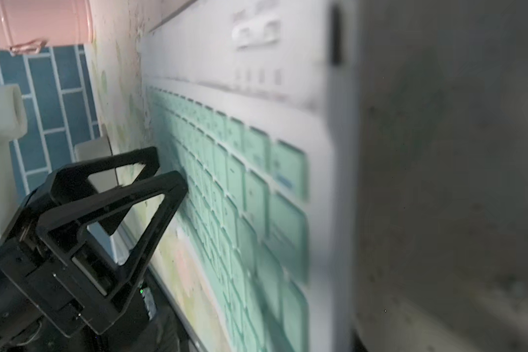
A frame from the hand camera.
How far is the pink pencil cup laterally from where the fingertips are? left: 254 millimeters
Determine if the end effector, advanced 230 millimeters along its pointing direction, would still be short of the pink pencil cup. yep
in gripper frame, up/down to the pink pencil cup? up: 36 millimeters
